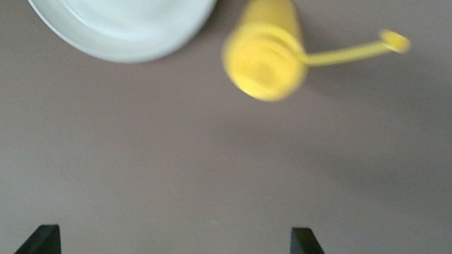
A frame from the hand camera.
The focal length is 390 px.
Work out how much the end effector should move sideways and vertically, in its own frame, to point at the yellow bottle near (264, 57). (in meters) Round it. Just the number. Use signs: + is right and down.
(0.05, -0.07)
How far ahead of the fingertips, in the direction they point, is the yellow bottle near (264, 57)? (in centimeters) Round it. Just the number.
9
